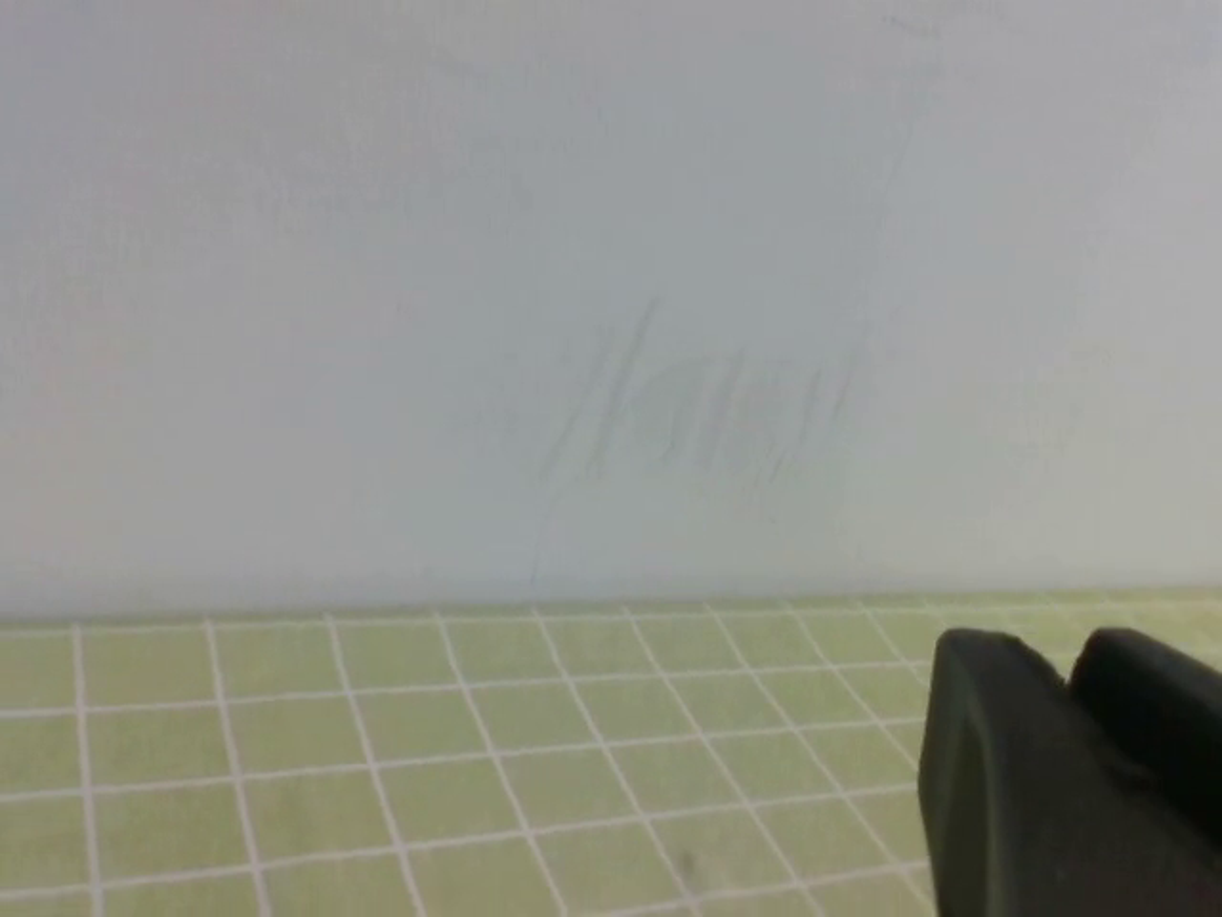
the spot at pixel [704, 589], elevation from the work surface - 0.0 centimeters
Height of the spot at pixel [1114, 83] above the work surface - 27.4 centimeters
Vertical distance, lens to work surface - 31.0 centimeters
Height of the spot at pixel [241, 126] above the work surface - 19.9 centimeters
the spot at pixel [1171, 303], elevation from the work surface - 17.9 centimeters
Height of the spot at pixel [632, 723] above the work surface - 0.0 centimeters
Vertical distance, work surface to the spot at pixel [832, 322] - 15.1 centimeters
